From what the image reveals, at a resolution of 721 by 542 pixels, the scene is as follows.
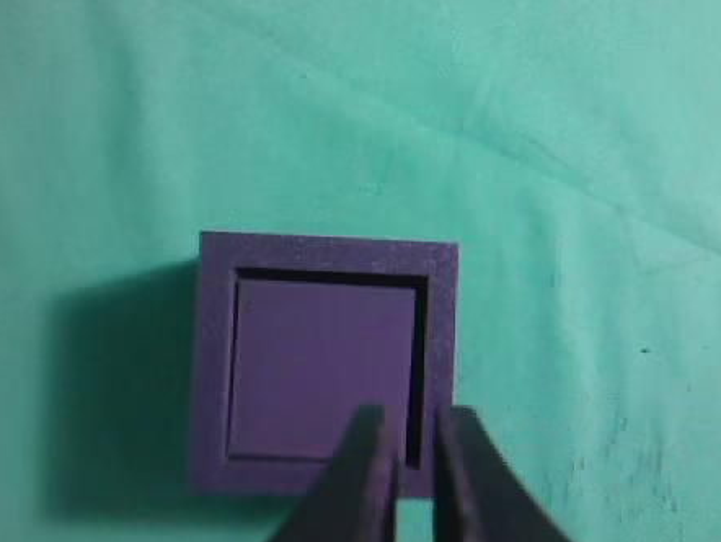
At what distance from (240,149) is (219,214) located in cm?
2.8

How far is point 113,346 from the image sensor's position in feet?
1.10

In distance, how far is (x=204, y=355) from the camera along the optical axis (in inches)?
9.86

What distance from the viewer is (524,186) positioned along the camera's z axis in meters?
0.33

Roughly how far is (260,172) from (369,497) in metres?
0.26

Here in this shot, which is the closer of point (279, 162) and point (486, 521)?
point (486, 521)

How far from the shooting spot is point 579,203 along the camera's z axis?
0.33 m

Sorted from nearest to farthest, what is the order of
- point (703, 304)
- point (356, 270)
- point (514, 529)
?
point (514, 529) → point (356, 270) → point (703, 304)

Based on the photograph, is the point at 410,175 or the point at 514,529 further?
the point at 410,175

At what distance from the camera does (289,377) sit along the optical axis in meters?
0.25

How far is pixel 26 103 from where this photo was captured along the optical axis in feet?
1.10

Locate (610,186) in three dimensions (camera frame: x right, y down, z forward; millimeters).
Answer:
(105, -35, 328)

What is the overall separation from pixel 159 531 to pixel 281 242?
154 millimetres

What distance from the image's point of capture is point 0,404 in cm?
34.0

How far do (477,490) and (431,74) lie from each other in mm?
264

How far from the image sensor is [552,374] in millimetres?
330

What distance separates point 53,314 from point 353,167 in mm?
136

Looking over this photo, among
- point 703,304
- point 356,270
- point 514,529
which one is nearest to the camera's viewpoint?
point 514,529

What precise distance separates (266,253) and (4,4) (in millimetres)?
181

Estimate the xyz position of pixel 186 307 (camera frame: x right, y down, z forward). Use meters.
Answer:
(-0.070, 0.015, 0.334)

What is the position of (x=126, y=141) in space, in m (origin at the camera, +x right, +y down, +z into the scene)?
(-0.096, -0.053, 0.334)

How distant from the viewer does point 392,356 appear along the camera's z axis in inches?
9.91
